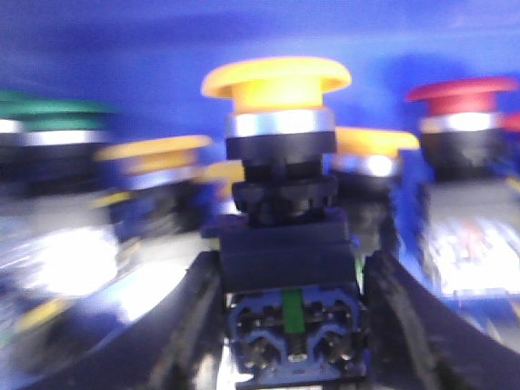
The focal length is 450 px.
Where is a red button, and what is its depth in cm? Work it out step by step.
Pixel: (471, 94)
Endpoints: (461, 79), (464, 112)
Apparent size = sqrt((464 - 461)^2 + (112 - 79)^2) = 33 px
Physical size: about 1.2 cm
Depth = focal length * physical size / apparent size = 450 * 1.2 / 33 = 16.4 cm
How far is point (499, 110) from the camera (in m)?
0.191
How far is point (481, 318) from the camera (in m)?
0.176
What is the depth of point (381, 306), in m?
0.103
